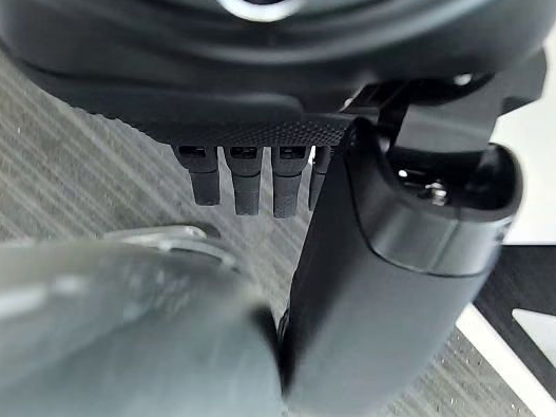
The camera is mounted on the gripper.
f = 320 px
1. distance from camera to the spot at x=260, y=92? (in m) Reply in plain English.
In this image, the depth of the spot at x=260, y=92 is roughly 0.061 meters.
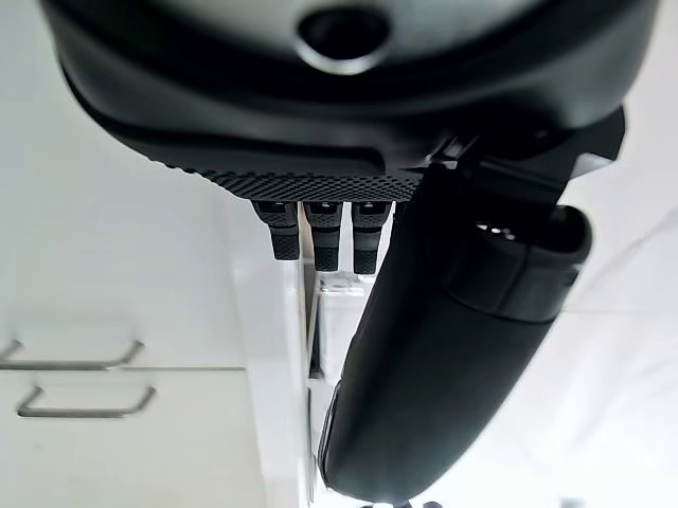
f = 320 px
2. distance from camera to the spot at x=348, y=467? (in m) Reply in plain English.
In this image, the depth of the spot at x=348, y=467 is roughly 0.089 meters.
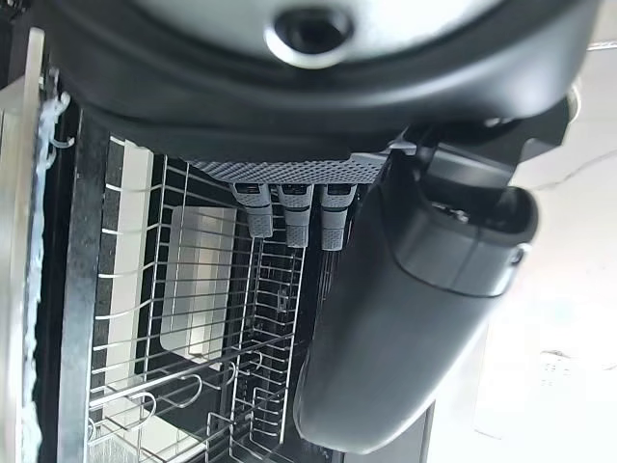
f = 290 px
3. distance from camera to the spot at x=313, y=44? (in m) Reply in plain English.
In this image, the depth of the spot at x=313, y=44 is roughly 0.047 meters.
